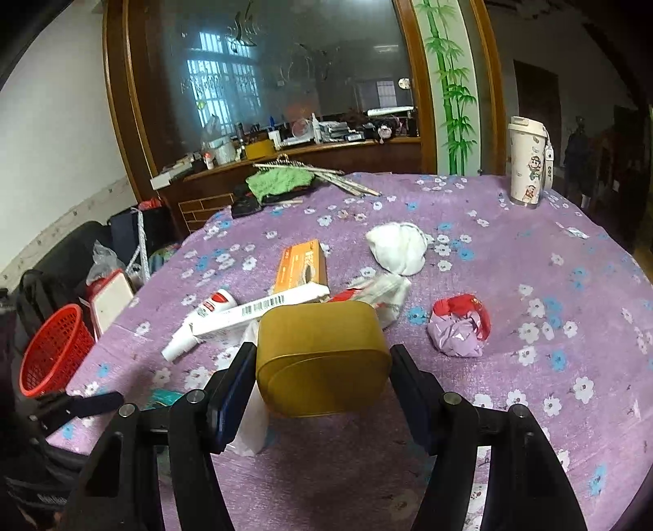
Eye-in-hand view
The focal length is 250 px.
Check whether the distance from the camera to the green cloth at pixel <281, 179> is below 0.68 m. Yes.
Let me know the depth of the yellow-brown oval tin at pixel <322, 359>. Give it in metres. Just the number. 0.097
The spot at pixel <312, 204> nearer to the lens than the crumpled purple-red wrapper at pixel <459, 324>? No.
Find the distance between the yellow-brown oval tin at pixel <322, 359> and the spot at pixel <496, 171>. Give it in metres. Just the number. 0.878
For this image, determine the depth of the white tissue wad at pixel <398, 247>. Give it in metres. Just the number. 0.258
Let me know the depth of the spot at pixel <189, 337>. Give it in metres. Just the number. 0.223
Can you measure the purple floral tablecloth at pixel <530, 261> to the white tissue wad at pixel <398, 247> (metres)? Just the number. 0.194
